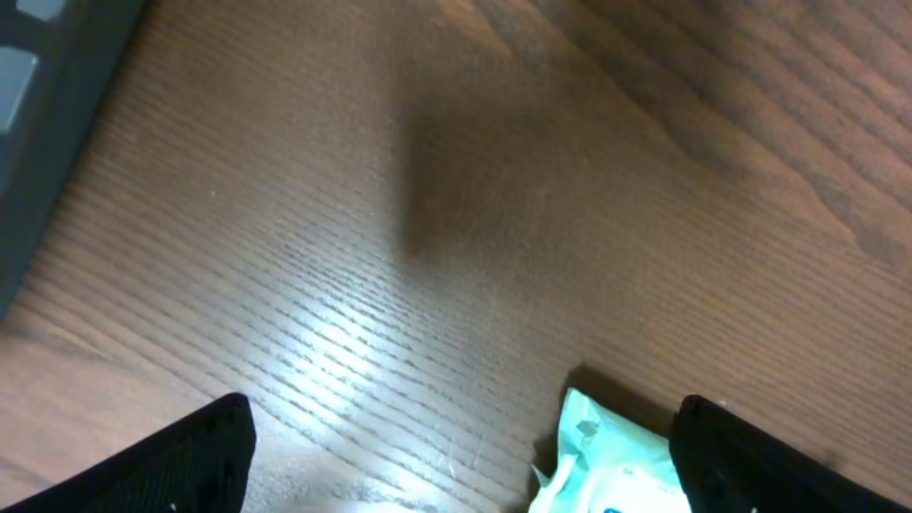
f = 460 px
**How far must you still advance to be level with the pack @ (613,463)? (in inches)**
around 2.2 in

**L/R offset to the pack @ (613,463) from the tips? (in inches)**
right: 2.4 in

